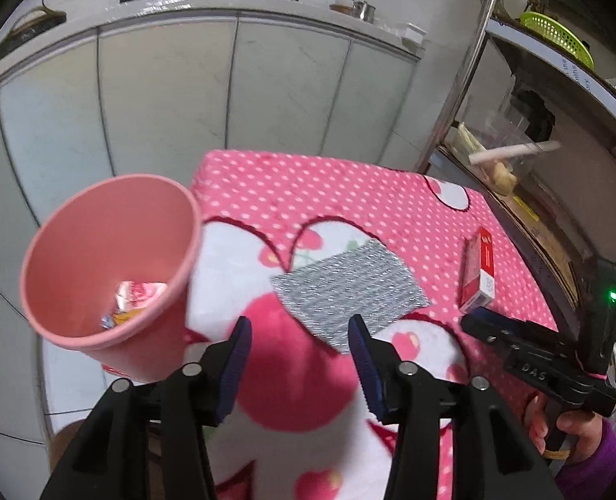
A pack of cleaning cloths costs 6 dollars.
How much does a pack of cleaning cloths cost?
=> A pack of cleaning cloths costs 6 dollars.
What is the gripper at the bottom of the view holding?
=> Nothing, its jaws look empty.
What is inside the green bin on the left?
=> The bin is pink, with wrappers inside.
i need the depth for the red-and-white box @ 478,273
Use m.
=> about 0.23 meters
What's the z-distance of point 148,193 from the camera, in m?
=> about 0.26 meters
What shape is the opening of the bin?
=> Round.
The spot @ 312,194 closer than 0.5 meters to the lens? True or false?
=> true
